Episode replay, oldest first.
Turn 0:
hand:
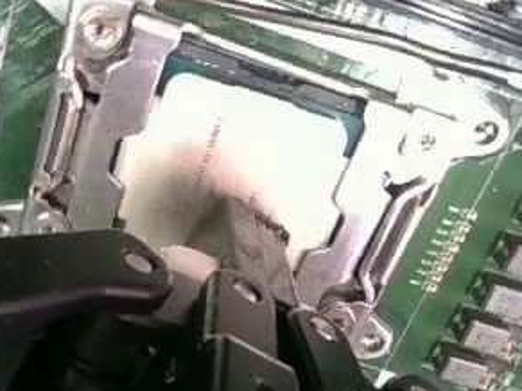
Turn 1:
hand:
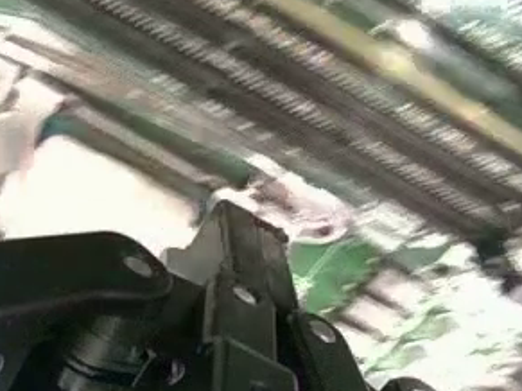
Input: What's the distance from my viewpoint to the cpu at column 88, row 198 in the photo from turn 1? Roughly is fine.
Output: 0.17m.
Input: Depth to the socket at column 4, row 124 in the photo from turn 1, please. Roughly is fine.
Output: 0.16m.
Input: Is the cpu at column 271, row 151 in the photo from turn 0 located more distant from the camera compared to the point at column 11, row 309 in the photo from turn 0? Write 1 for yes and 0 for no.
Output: 1
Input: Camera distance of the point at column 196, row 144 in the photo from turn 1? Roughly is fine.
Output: 0.16m.
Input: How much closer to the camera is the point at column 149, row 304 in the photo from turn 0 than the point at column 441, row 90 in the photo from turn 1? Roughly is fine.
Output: 0.04m.
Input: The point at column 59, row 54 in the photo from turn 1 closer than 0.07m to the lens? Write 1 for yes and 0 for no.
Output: 0
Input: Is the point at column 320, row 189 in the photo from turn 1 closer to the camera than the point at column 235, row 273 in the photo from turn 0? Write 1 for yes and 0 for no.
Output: 0
